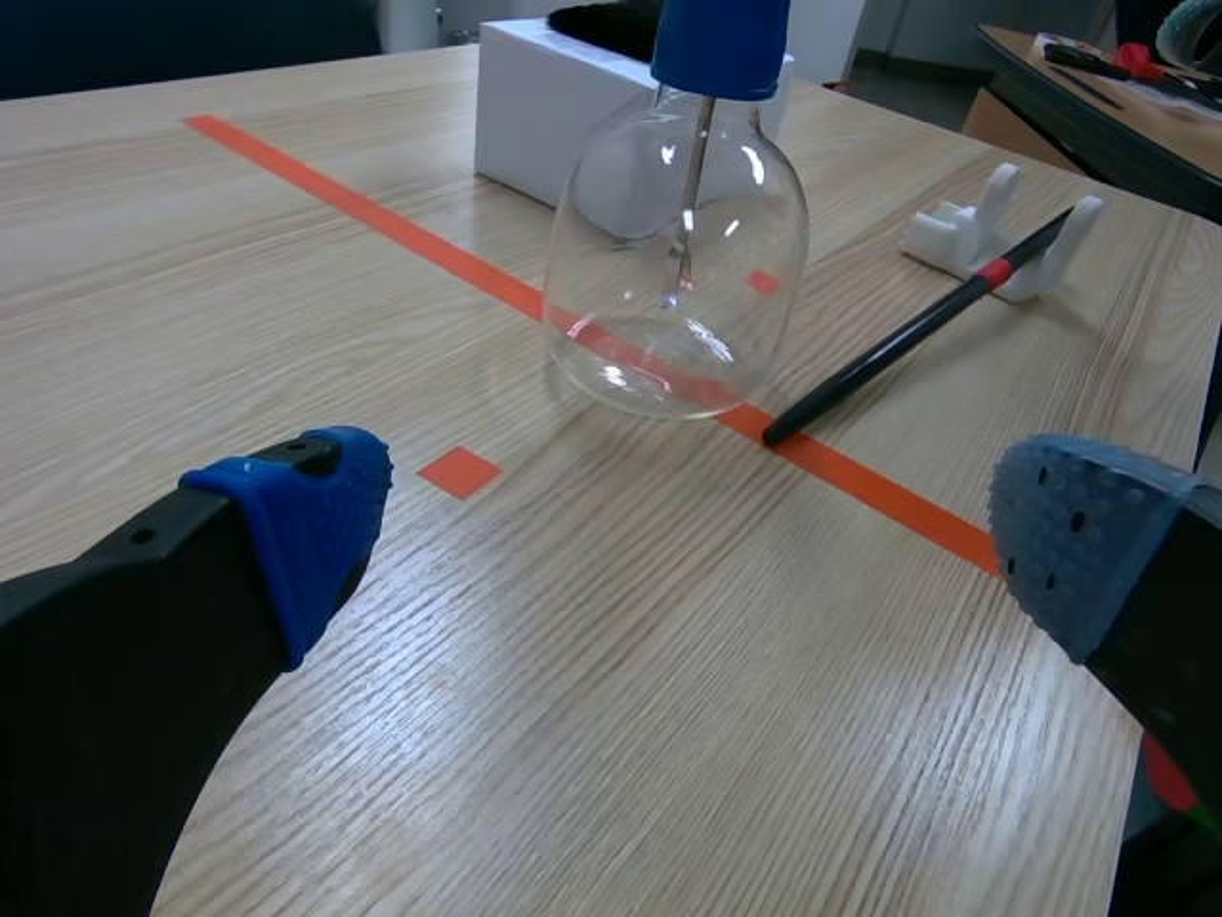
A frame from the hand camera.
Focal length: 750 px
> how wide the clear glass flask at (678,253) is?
Around 8.7 centimetres across.
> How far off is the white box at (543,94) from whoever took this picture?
38.2 centimetres from the camera.
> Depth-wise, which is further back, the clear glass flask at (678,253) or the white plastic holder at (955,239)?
The farther one is the white plastic holder.
